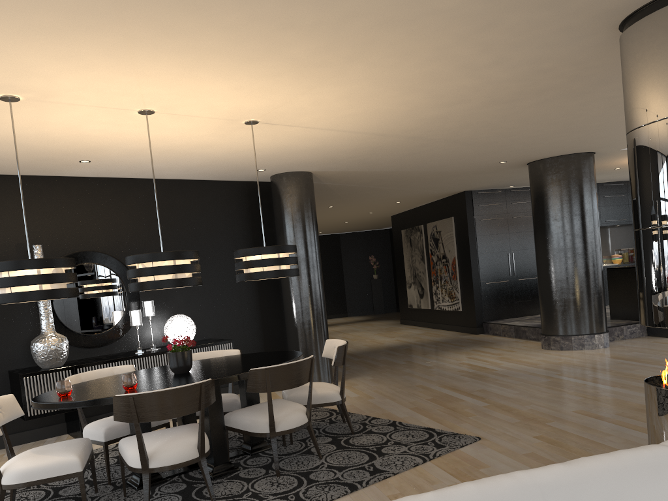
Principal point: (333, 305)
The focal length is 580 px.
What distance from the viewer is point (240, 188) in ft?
24.5

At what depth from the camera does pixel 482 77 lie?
4.25 m

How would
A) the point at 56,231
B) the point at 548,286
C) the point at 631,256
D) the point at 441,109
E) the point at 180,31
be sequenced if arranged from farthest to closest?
1. the point at 631,256
2. the point at 548,286
3. the point at 56,231
4. the point at 441,109
5. the point at 180,31

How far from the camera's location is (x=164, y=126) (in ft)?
15.4

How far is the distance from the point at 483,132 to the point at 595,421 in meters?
3.15

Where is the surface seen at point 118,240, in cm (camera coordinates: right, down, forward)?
(-243, -74, 650)

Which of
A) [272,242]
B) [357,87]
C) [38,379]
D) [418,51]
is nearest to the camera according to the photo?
[418,51]

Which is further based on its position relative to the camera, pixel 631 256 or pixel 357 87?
pixel 631 256

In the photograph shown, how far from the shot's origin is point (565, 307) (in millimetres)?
8156

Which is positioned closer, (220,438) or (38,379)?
(220,438)

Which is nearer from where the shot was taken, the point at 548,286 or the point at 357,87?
the point at 357,87

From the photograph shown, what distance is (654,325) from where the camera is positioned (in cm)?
344

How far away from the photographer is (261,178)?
7.47 metres

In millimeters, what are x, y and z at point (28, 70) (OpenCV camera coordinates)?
(-1759, -1352, 3314)

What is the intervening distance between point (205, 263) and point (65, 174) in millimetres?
1855

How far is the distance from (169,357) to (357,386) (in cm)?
324

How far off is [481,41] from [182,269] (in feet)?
8.17

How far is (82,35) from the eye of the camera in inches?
116

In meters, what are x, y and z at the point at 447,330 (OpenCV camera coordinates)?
(2.39, 0.52, 12.11)

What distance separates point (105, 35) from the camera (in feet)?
9.73

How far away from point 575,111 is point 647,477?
192 inches

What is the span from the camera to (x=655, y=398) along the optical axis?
350cm

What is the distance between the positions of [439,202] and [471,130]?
598 centimetres
